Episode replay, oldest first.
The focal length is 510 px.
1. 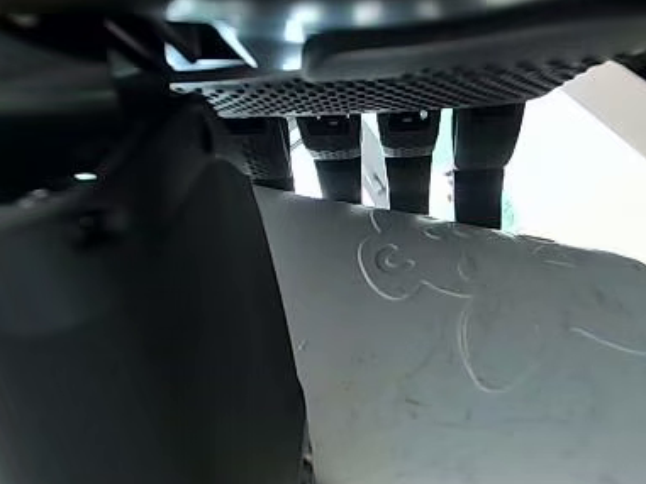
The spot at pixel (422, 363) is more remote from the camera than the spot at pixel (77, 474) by 3.9 cm.
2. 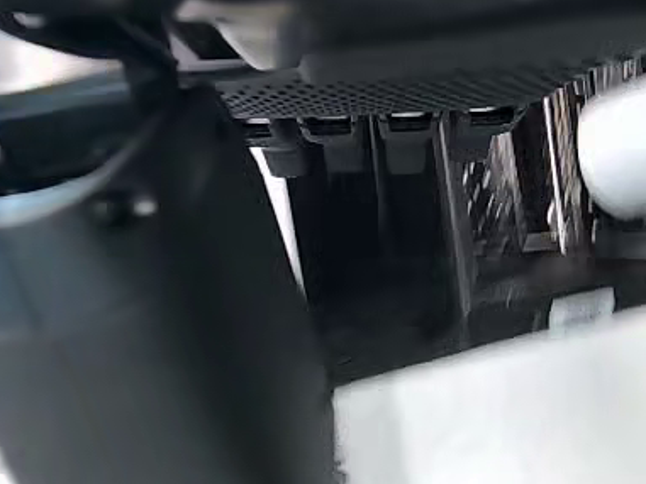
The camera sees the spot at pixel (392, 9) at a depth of 4.8 cm.
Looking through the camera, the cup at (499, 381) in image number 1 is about 8.9 cm away.
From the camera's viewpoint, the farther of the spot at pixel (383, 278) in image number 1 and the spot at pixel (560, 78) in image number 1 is the spot at pixel (383, 278) in image number 1.
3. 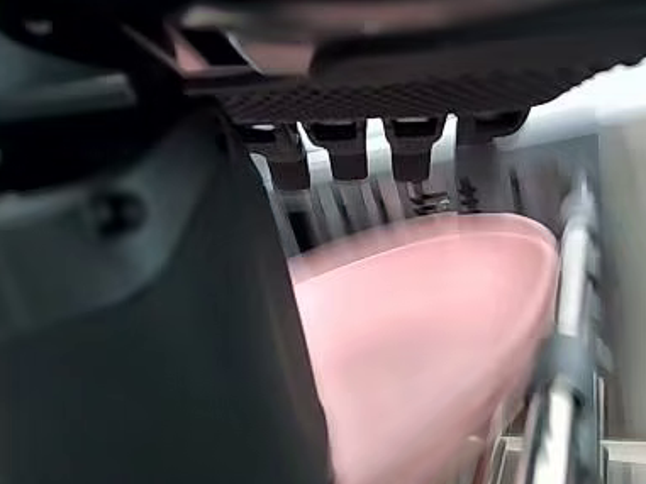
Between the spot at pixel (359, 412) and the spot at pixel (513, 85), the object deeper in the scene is the spot at pixel (359, 412).
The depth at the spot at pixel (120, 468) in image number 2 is 5.2 cm.
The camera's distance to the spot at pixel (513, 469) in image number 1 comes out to 8.9 cm.
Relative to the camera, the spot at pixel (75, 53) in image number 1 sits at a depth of 4.9 cm.
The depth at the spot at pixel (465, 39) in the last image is 5.6 cm.
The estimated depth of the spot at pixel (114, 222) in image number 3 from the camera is 5.2 cm.
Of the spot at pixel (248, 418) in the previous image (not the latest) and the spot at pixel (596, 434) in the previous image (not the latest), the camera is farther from the spot at pixel (596, 434) in the previous image (not the latest).
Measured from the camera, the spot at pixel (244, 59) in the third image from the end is 5.8 cm away.
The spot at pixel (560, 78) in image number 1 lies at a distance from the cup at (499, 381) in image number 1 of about 5.2 cm.
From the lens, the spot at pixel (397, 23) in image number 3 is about 5.3 cm away.
